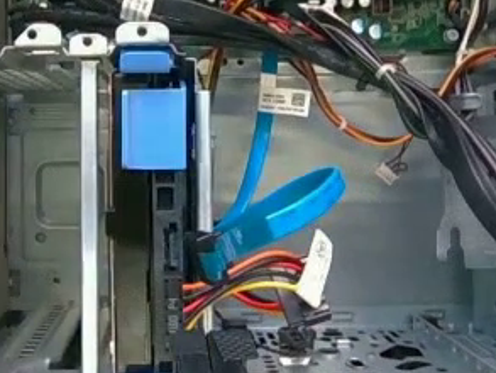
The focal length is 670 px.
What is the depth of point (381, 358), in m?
0.316
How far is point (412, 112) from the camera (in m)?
0.293
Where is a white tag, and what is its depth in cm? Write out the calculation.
Position in the image: (322, 251)
Edge pixels: (308, 302), (324, 233)
Span in pixels = √((324 - 308)² + (302 - 233)²) = 71 px
True span ≈ 2.5 cm
Depth = focal length × true span / span in pixels = 670 × 2.5 / 71 = 23.6 cm
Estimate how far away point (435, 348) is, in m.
0.324
